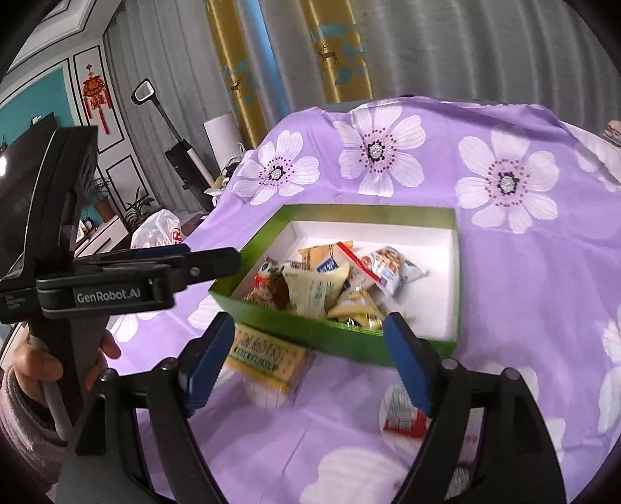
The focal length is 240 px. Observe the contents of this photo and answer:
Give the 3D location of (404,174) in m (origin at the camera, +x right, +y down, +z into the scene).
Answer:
(0.203, -0.175, 0.479)

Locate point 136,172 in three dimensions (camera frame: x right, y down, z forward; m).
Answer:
(-1.768, -0.814, 1.821)

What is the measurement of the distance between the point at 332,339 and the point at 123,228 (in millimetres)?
2224

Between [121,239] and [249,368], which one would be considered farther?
[121,239]

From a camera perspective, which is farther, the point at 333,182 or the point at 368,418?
the point at 333,182

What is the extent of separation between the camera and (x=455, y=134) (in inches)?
14.87

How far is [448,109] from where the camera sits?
35.7 centimetres

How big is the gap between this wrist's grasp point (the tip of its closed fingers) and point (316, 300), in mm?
112

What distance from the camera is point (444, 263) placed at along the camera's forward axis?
0.980 ft

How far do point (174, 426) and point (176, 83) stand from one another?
1783mm

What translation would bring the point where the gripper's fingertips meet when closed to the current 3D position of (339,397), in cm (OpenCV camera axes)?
(2.5, 10.5, 7.3)

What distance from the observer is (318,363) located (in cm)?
23.9

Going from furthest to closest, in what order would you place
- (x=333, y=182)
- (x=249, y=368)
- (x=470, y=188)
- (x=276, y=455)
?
(x=333, y=182)
(x=470, y=188)
(x=249, y=368)
(x=276, y=455)

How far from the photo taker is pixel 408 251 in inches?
13.19

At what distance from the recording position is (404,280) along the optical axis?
28.3 cm

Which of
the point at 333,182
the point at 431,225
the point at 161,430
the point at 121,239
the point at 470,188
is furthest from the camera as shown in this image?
the point at 121,239

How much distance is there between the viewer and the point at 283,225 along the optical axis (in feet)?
1.303

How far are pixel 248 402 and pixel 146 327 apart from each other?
0.252 m

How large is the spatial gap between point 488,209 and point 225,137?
113.4 centimetres

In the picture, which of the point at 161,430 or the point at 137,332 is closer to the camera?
the point at 161,430

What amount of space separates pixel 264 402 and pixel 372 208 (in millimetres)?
286

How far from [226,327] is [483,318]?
27.0 cm

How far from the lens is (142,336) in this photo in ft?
1.029

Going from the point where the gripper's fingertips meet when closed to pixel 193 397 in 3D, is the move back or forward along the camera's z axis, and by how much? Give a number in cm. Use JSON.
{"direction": "back", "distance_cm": 6.3}

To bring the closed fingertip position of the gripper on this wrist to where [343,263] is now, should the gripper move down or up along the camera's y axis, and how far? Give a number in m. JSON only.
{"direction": "up", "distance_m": 0.025}

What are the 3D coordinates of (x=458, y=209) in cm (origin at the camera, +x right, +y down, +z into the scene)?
(28.4, -8.5, 39.2)

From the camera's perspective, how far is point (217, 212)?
1.885ft
